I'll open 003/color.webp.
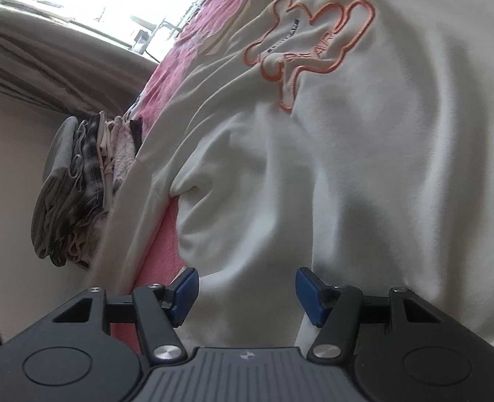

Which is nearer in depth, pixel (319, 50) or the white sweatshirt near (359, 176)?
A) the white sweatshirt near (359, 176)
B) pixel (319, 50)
A) the white sweatshirt near (359, 176)
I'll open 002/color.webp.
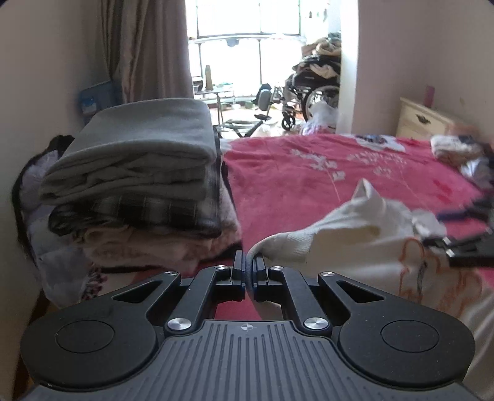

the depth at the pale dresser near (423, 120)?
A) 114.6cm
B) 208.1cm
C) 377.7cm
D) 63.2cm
A) 114.6cm
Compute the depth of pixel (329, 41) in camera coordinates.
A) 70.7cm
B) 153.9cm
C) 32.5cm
B) 153.9cm
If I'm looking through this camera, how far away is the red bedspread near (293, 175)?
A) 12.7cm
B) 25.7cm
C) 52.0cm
C) 52.0cm
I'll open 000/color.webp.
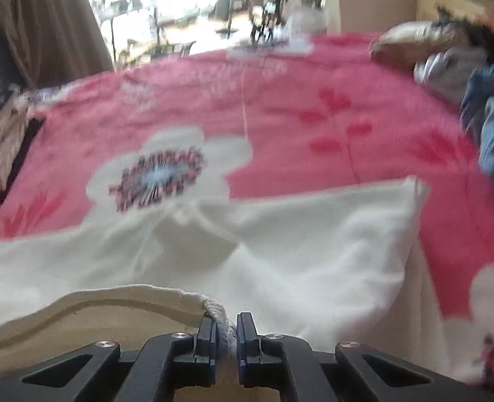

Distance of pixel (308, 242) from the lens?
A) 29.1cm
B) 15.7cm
A) 29.1cm
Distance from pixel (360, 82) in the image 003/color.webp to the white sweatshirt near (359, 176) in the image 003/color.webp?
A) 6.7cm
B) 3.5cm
A) 6.7cm
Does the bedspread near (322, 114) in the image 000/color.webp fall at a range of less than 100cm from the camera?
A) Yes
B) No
A) Yes
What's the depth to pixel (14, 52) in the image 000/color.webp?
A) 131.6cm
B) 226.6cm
A) 131.6cm
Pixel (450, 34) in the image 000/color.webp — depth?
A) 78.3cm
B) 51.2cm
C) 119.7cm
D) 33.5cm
B) 51.2cm
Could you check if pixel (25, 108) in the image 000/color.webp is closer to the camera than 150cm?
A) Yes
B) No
A) Yes
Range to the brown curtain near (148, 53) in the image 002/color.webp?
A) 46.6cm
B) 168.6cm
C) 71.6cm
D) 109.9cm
D) 109.9cm
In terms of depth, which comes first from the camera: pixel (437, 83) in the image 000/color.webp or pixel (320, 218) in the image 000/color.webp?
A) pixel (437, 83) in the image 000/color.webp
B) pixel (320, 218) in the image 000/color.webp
B) pixel (320, 218) in the image 000/color.webp
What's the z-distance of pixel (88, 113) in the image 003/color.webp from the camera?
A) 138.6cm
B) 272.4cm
A) 138.6cm
